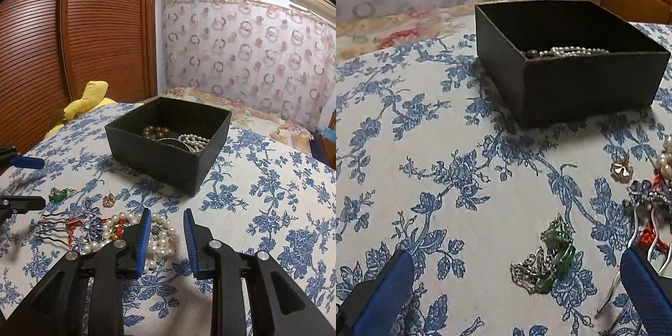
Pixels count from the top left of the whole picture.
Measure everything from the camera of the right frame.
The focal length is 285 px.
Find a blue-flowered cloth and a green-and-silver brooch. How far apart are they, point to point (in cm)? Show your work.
Blue-flowered cloth: at (343, 155), depth ~ 18.3 cm
Green-and-silver brooch: at (548, 259), depth ~ 14.1 cm
Difference in the image plane ~ 15.6 cm
Depth difference = 18.3 - 14.1 = 4.2 cm
Distance = sqrt(difference in the image plane**2 + depth difference**2) = sqrt(15.6**2 + 4.2**2) = 16.2 cm
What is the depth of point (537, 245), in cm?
14.7
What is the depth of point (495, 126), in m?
0.204
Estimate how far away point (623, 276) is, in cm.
11.1
